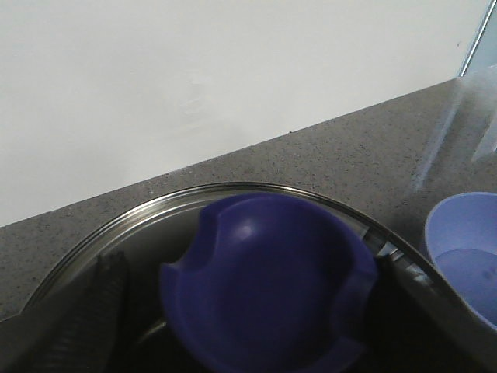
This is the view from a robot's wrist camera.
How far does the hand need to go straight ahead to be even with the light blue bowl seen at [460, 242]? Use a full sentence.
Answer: Ignoring sideways offset, the light blue bowl seen at [460, 242] is ahead of the fingertips along the approach axis by 7.6 inches.
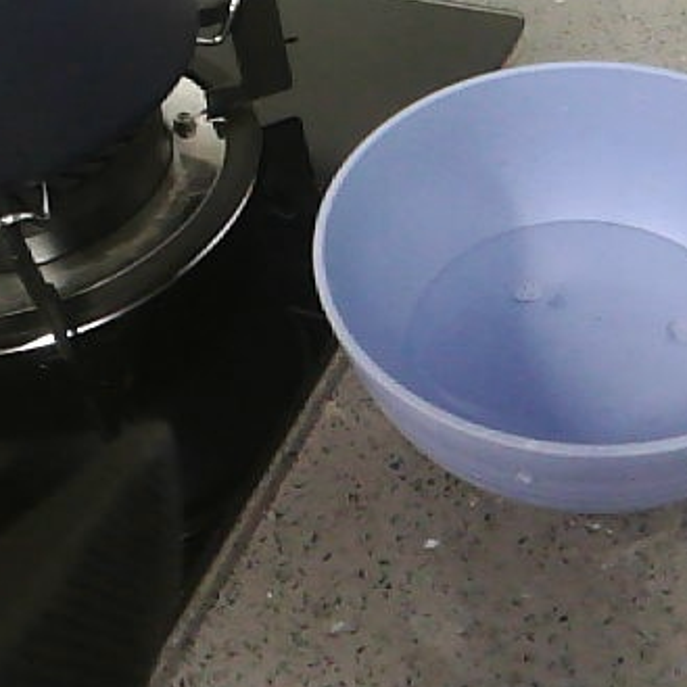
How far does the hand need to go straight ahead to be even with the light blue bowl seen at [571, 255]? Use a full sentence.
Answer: Ignoring sideways offset, the light blue bowl seen at [571, 255] is ahead of the fingertips along the approach axis by 8.4 inches.
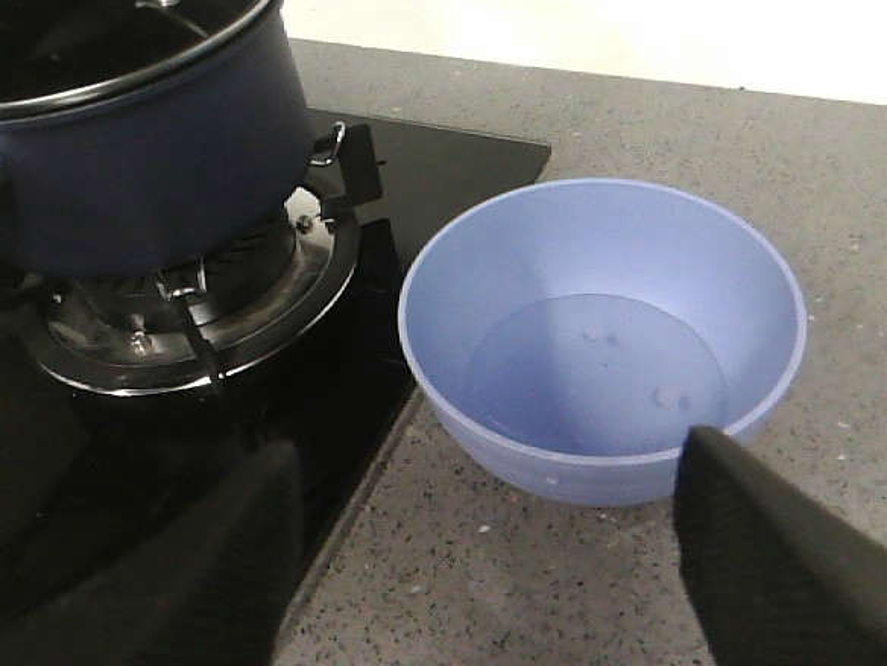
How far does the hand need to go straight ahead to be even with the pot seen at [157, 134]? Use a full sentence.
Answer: Ignoring sideways offset, the pot seen at [157, 134] is ahead of the fingertips along the approach axis by 7.2 inches.
